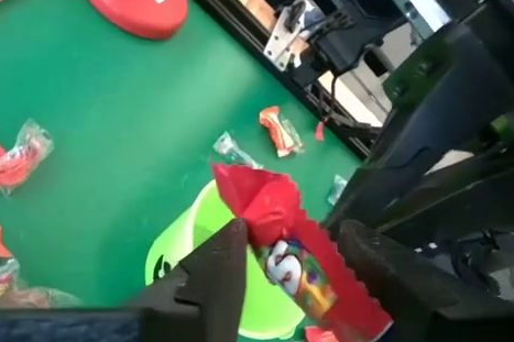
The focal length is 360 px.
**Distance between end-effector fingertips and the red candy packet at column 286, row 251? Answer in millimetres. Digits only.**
11

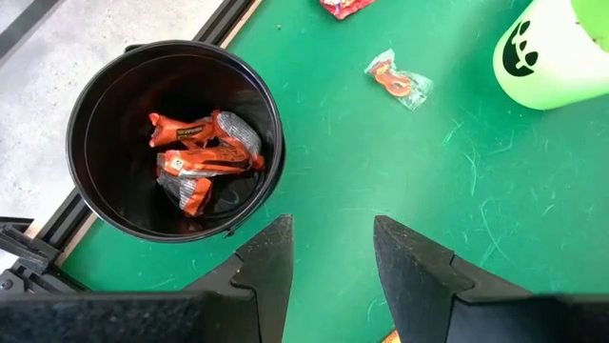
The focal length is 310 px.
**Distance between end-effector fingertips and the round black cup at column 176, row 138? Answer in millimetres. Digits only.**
225

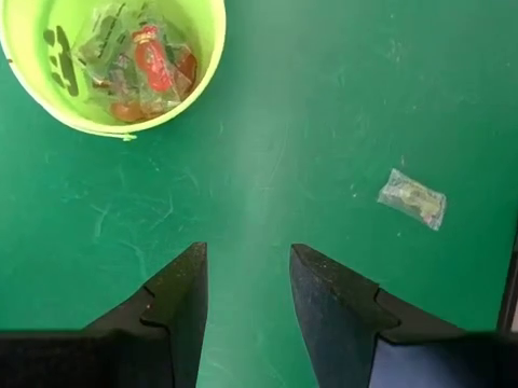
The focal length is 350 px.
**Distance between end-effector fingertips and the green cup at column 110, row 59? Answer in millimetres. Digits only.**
258

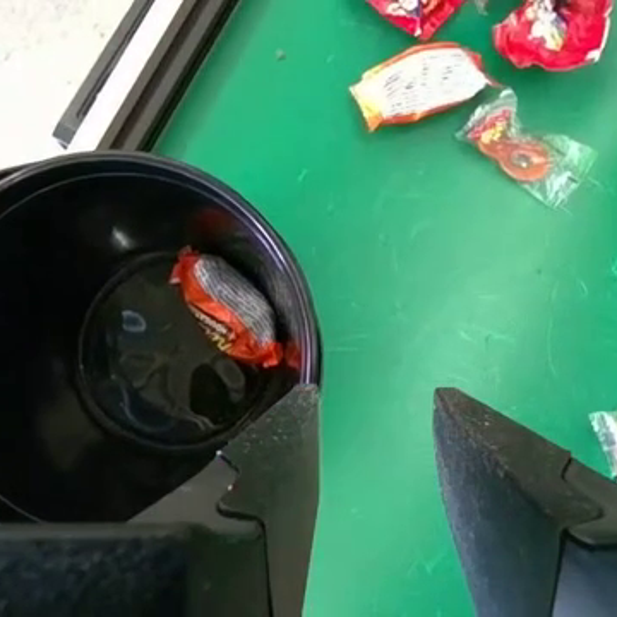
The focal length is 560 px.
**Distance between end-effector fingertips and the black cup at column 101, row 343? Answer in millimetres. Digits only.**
237

